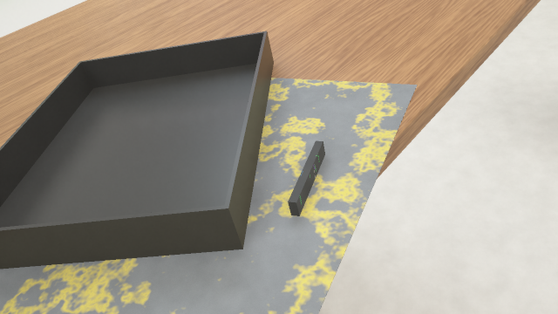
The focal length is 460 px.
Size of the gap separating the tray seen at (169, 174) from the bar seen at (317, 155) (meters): 0.04
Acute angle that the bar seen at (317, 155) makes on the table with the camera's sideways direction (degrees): 70
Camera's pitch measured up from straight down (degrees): 54
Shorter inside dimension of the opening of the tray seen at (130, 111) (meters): 0.29
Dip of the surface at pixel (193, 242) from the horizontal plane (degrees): 90
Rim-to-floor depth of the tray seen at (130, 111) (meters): 0.05
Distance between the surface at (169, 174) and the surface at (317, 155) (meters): 0.17
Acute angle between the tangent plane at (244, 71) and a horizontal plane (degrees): 0
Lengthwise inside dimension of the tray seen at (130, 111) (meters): 0.36
